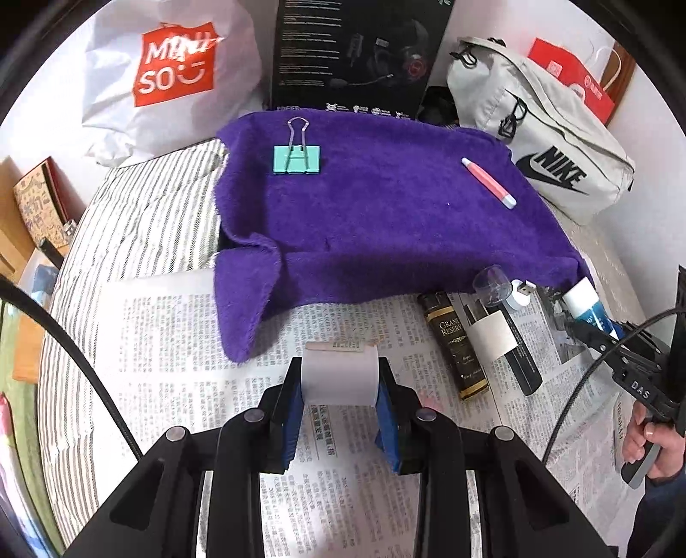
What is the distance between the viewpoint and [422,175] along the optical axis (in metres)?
0.248

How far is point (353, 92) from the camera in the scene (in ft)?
0.870

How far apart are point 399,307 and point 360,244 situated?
5.3 cm

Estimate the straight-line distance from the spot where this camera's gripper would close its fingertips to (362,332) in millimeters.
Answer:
37

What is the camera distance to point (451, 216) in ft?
0.729

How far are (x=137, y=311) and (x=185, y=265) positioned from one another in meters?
0.050

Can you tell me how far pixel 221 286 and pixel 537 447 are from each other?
0.241m

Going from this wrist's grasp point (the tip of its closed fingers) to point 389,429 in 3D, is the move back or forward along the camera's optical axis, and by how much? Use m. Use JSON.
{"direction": "back", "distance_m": 0.053}

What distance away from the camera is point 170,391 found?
0.407 ft

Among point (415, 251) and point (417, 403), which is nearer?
point (417, 403)

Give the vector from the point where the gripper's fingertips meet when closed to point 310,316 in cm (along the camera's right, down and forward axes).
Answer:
(-1.7, -2.3, 3.1)

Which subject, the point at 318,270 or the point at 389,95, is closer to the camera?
the point at 318,270

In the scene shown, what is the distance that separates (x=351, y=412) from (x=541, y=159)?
400 mm

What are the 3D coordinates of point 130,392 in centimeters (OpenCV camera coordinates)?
(-12.8, 5.8, 11.7)

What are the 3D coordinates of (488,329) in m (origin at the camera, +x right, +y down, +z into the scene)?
(0.096, 0.020, 0.148)

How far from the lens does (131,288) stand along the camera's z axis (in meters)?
0.146

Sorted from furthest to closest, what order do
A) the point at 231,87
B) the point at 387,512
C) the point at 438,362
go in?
the point at 231,87
the point at 438,362
the point at 387,512

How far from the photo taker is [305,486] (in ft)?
0.370

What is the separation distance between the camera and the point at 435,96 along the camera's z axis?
332 mm

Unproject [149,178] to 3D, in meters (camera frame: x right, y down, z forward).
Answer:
(-0.204, -0.130, 0.208)

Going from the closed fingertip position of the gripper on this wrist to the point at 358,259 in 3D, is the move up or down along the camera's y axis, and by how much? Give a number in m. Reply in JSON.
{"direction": "up", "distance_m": 0.056}

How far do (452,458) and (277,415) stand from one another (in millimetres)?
56

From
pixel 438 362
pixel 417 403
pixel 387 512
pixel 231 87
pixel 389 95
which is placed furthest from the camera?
pixel 389 95

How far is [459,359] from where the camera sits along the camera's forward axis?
0.496 ft

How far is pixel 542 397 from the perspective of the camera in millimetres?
152

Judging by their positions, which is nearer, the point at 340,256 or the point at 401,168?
the point at 340,256

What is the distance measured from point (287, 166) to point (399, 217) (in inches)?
4.32
